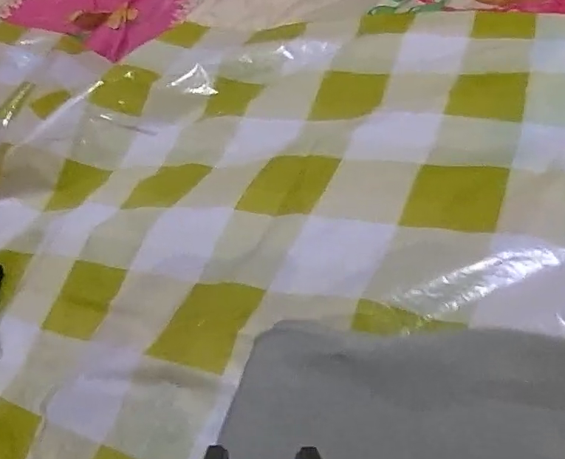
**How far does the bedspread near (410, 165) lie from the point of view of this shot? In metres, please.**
Roughly 0.344 m.

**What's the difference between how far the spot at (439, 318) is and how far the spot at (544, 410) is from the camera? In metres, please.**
The spot at (439, 318) sits 0.093 m further back.

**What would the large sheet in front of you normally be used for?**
Covering and protecting a surface

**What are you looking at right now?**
A shiny green and white checked sheet is spread out, with a plain grey item lying on it and floral fabric along the top edge.

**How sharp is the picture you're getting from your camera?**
Somewhat soft, lacking fine detail

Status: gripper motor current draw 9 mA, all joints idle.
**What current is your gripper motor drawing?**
9 mA

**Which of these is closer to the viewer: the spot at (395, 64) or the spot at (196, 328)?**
The spot at (196, 328) is in front.

